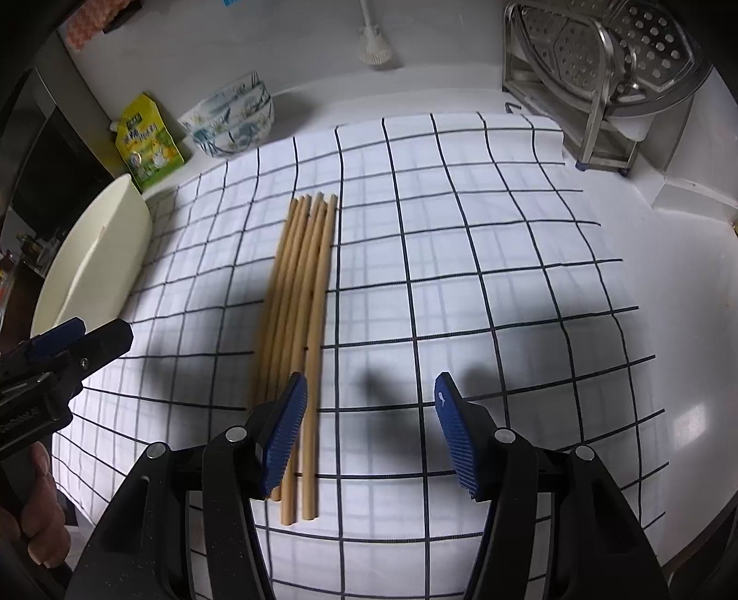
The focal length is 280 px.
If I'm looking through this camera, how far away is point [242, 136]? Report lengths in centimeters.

26.1

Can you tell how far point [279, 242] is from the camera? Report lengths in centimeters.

21.4

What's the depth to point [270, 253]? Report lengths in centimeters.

21.4

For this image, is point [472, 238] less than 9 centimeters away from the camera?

Nope.

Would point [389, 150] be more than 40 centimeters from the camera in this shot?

Nope.

